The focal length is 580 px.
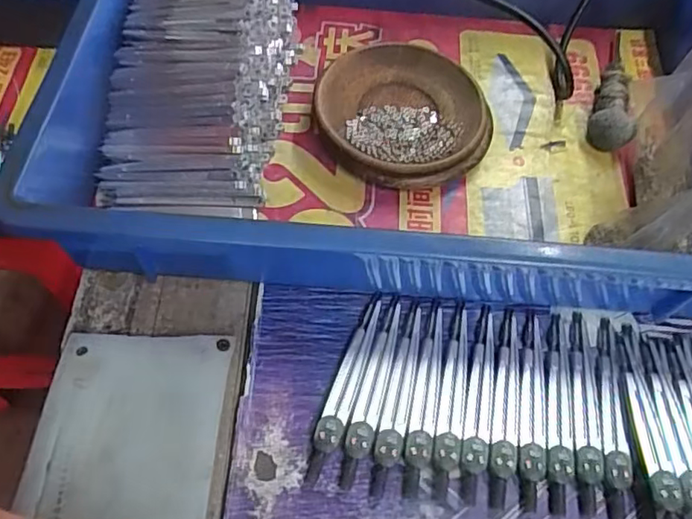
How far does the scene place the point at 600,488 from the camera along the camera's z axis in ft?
1.00

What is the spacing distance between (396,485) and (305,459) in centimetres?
4.9

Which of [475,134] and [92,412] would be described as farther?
[475,134]

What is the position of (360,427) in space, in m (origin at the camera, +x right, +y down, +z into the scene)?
(0.008, 0.089, 0.311)

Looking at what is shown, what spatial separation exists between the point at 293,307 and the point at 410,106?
16.4 cm

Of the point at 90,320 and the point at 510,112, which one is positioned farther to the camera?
the point at 510,112

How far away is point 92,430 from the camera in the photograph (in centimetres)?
30.5

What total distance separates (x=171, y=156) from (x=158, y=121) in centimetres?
2.6

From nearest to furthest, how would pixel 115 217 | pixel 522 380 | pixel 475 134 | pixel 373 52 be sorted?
pixel 115 217, pixel 522 380, pixel 475 134, pixel 373 52

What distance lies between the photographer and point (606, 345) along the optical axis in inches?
13.62

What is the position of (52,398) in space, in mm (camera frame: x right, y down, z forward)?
(-157, 74, 311)

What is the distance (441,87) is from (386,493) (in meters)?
0.27

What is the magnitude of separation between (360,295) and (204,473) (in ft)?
0.43

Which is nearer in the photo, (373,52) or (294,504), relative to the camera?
(294,504)

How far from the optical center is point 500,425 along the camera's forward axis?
317mm

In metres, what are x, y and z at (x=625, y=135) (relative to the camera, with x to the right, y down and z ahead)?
(0.189, -0.084, 0.397)

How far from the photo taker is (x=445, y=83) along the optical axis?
0.41 meters

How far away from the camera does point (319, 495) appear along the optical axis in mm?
301

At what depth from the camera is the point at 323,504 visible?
299mm

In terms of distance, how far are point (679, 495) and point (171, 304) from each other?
291mm

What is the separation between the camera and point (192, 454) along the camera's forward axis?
0.30m

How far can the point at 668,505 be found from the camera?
0.950ft

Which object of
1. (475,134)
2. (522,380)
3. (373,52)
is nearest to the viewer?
(522,380)
